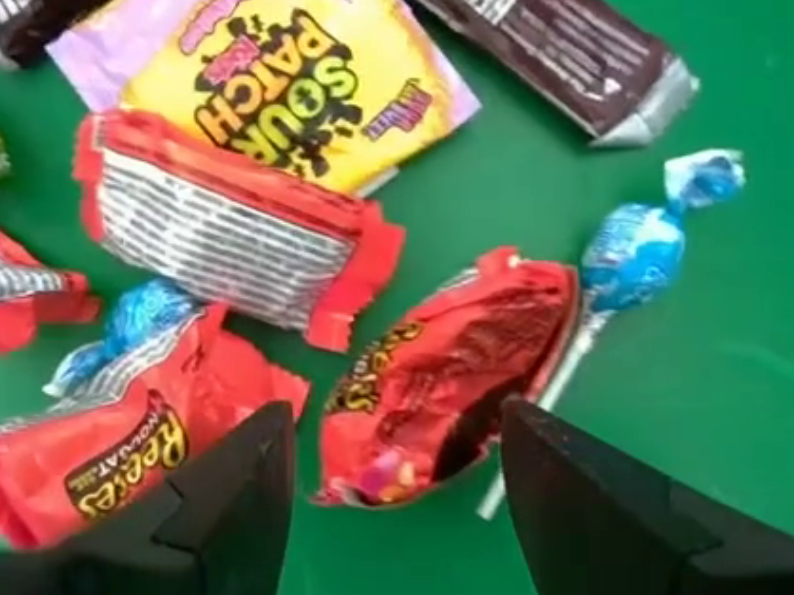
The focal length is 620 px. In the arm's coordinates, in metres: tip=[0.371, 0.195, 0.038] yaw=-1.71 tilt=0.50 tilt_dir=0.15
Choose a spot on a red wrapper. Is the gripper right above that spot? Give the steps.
Red wrapper: at (449, 379)
Going straight down, the gripper lands at: (402, 432)
Error right in the picture ≈ 0.009 m
Error up in the picture ≈ 0.009 m
Picture right, in the arm's axes = (cos(yaw), sin(yaw)) = (cos(-1.71), sin(-1.71)) = (-0.139, -0.990)
Picture up, in the arm's axes = (-sin(yaw), cos(yaw)) = (0.990, -0.139)
Move = error right * picture right + error up * picture up = 0.009 * (-0.139, -0.990) + 0.009 * (0.990, -0.139) = (0.008, -0.010) m
Goal = tip + move = (0.371, 0.195) + (0.008, -0.010) = (0.379, 0.185) m
Distance to move = sqrt(0.008^2 + (-0.010)^2) = 0.013 m
Lined up (within 0.02 m)? 0.013 < 0.02, so yes
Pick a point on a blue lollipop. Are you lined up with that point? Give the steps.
Blue lollipop: at (631, 251)
Going straight down, the gripper lands at: (402, 432)
Error right in the picture ≈ 0.046 m
Error up in the picture ≈ 0.037 m
Picture right, in the arm's axes = (cos(yaw), sin(yaw)) = (cos(-1.71), sin(-1.71)) = (-0.139, -0.990)
Picture up, in the arm's axes = (-sin(yaw), cos(yaw)) = (0.990, -0.139)
Move = error right * picture right + error up * picture up = 0.046 * (-0.139, -0.990) + 0.037 * (0.990, -0.139) = (0.030, -0.051) m
Goal = tip + move = (0.371, 0.195) + (0.030, -0.051) = (0.401, 0.144) m
Distance to move = sqrt(0.030^2 + (-0.051)^2) = 0.059 m
Lined up (within 0.02 m)? 0.059 >= 0.02, so no
